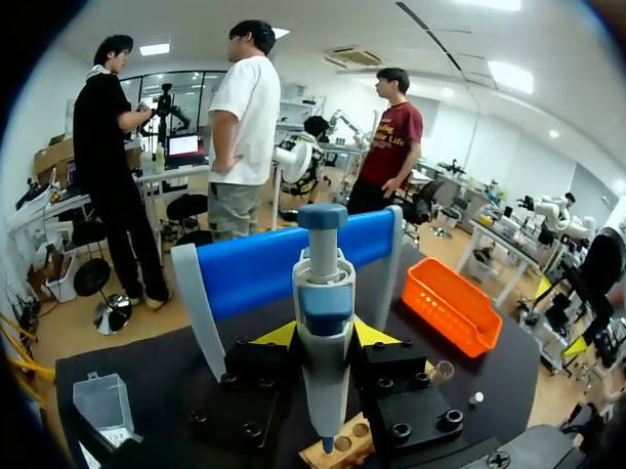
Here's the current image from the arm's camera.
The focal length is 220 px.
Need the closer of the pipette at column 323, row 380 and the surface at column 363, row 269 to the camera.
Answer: pipette at column 323, row 380
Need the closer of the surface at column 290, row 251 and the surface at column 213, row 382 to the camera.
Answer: surface at column 290, row 251
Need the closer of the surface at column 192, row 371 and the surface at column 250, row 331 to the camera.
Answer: surface at column 192, row 371
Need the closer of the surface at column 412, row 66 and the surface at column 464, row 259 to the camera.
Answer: surface at column 464, row 259
